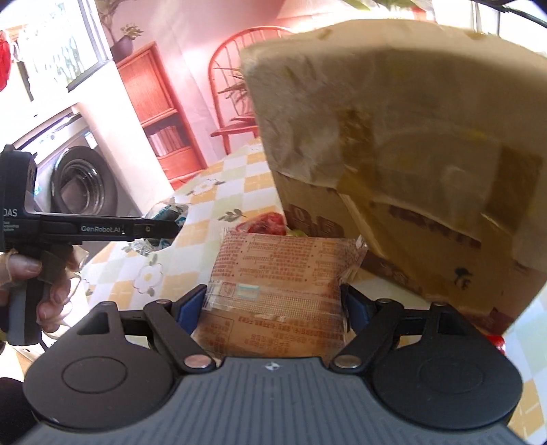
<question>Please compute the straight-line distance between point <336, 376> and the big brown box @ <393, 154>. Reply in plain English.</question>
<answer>About 0.140 m.</answer>
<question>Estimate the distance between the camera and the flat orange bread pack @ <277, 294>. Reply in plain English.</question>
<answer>0.112 m, roughly.</answer>
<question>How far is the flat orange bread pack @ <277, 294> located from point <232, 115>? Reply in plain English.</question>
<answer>~0.889 m</answer>
